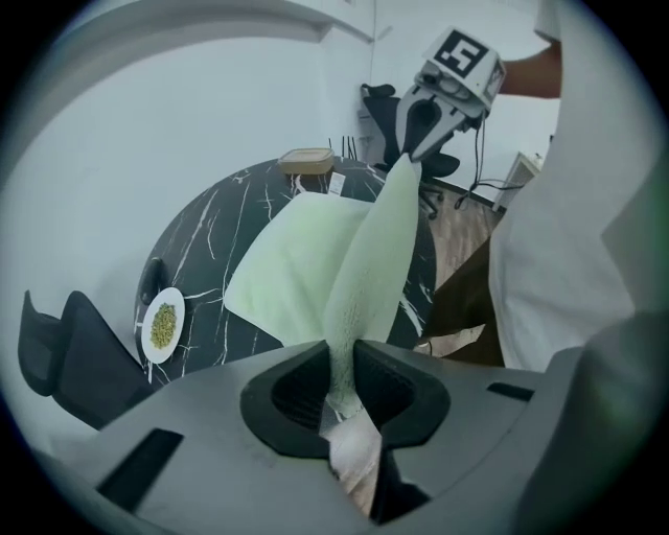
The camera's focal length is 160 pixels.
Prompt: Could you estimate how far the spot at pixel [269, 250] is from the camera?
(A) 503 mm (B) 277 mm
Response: B

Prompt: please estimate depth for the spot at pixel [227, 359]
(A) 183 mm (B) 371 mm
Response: A

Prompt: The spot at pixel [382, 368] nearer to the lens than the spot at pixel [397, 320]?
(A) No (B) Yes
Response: B

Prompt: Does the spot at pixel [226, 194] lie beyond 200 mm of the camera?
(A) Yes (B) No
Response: A

